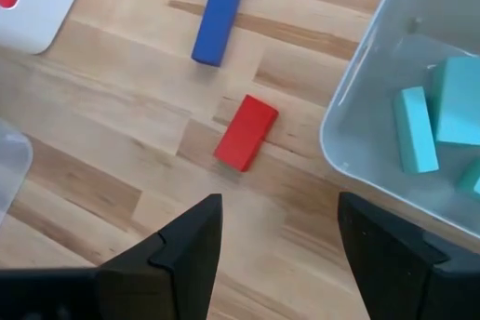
Q1. Which is closest to the gripper fingers — the red block @ (237, 148) or the blue block @ (219, 13)? Use a full sentence.
A1. Comparing distances from the fingertips to the red block @ (237, 148) and to the blue block @ (219, 13), the shorter one belongs to the red block.

Q2. State the distance between the gripper fingertips and the teal block @ (413, 125). Use a full sentence.
A2. The teal block @ (413, 125) is located 14.8 cm from the end effector's fingertips.

